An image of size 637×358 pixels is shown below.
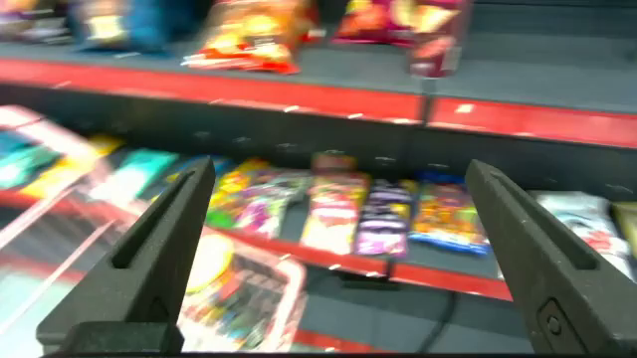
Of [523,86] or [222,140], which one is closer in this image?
[523,86]

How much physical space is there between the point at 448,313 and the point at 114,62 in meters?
1.092

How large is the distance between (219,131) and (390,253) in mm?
596

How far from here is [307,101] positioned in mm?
486

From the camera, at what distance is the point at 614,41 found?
0.562 metres

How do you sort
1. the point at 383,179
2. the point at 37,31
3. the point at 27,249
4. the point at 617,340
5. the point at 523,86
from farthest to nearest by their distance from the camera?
the point at 27,249, the point at 383,179, the point at 37,31, the point at 523,86, the point at 617,340

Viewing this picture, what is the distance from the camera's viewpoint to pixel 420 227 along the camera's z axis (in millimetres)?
748

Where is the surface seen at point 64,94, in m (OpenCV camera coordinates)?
(-0.791, -0.270, 1.012)

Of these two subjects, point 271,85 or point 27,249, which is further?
point 27,249

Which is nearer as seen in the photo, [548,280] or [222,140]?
[548,280]

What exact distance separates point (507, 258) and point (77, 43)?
32.90 inches

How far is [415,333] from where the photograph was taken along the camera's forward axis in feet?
3.245

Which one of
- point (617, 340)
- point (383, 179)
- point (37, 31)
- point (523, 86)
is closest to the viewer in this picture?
point (617, 340)

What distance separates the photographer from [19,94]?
3.479 ft

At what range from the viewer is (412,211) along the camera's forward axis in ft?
2.634

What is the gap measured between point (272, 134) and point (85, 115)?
64.3 cm

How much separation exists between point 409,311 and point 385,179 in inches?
17.59

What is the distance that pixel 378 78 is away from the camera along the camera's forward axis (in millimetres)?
476

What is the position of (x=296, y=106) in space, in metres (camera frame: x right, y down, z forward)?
(-0.032, -0.113, 0.493)

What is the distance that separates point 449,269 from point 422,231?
9.9 cm

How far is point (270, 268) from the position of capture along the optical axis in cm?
52.0

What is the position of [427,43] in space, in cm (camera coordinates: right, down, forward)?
(15.5, -19.6, 46.1)

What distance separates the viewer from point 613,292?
0.225ft
